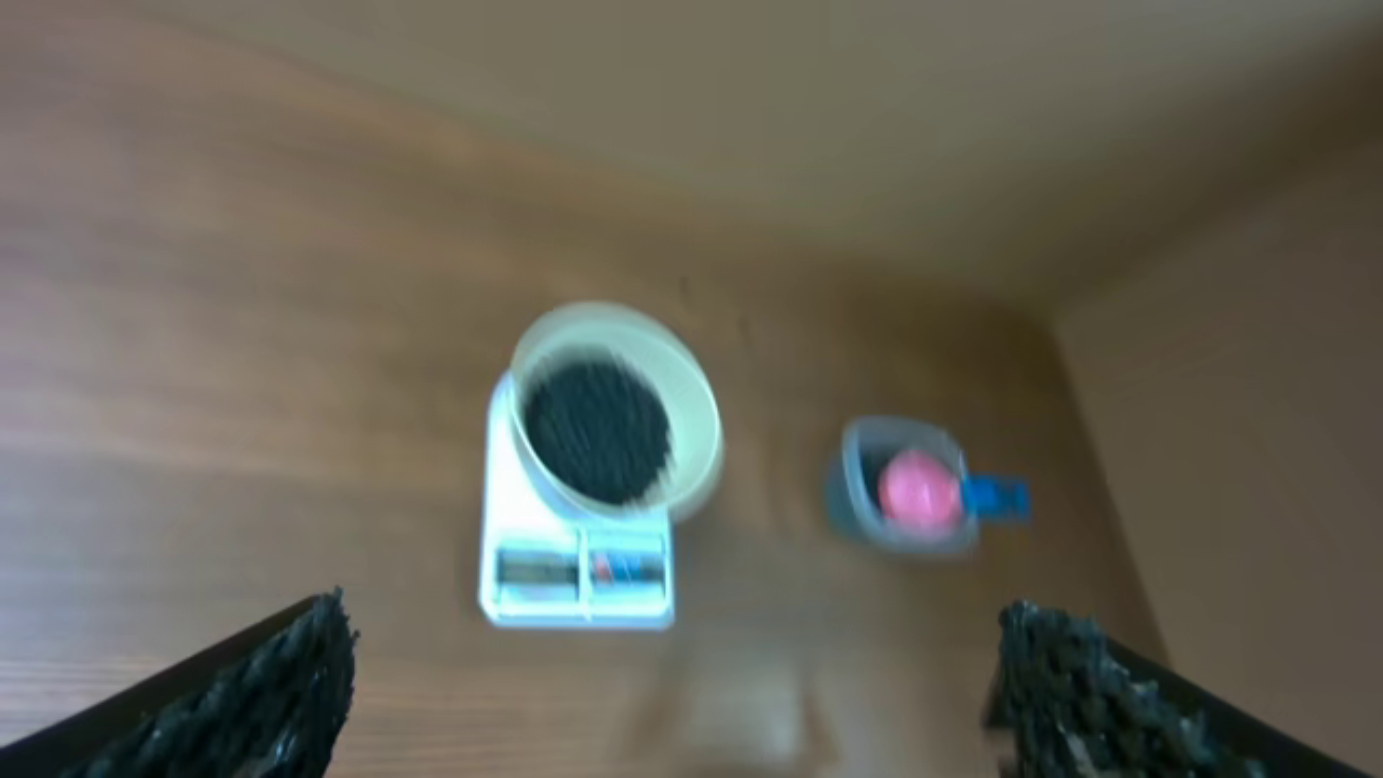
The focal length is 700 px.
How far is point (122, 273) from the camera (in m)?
0.481
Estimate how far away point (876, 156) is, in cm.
78.0
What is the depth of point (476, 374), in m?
0.577
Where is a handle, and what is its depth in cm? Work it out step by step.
Pixel: (990, 495)
Edges: (962, 499), (1027, 499)
Apparent size = 1027 - 962 = 65 px
Physical size ~ 6.7 cm
Distance = focal length * physical size / apparent size = 700 * 6.7 / 65 = 72.2 cm
